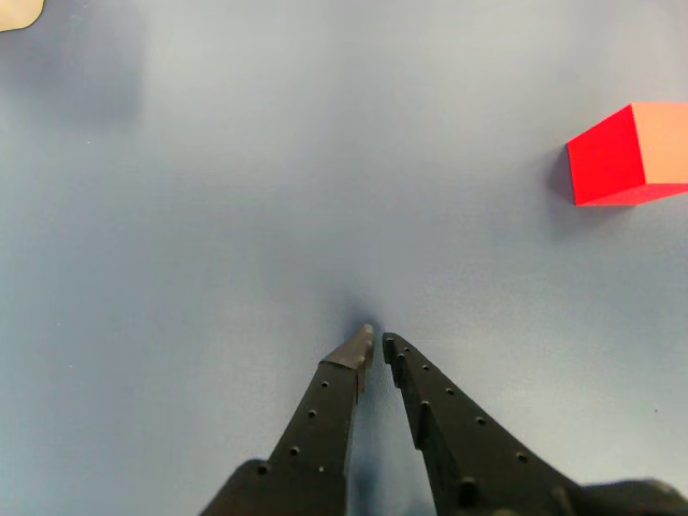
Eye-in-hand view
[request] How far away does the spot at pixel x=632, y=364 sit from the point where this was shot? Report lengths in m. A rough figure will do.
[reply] Around 0.13 metres.
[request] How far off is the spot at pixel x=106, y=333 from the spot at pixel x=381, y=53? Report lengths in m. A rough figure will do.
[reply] ~0.23 metres
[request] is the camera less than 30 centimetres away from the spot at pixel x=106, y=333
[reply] Yes.
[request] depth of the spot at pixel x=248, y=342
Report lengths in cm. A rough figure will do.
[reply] 14 centimetres.
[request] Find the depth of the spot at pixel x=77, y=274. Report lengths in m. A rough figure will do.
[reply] I'd say 0.15 metres.
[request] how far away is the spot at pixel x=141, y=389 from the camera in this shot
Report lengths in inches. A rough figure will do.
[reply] That's 6 inches.
